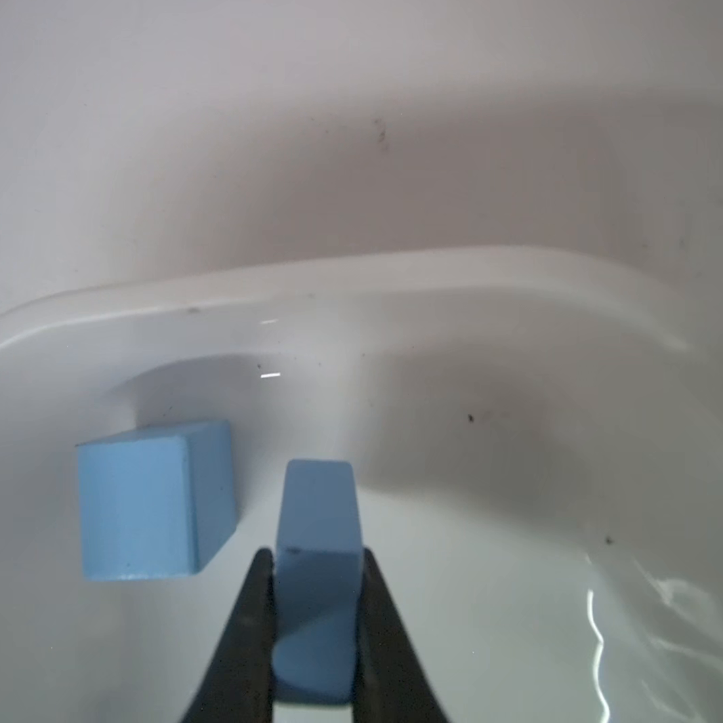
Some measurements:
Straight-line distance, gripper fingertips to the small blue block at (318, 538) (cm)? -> About 2 cm
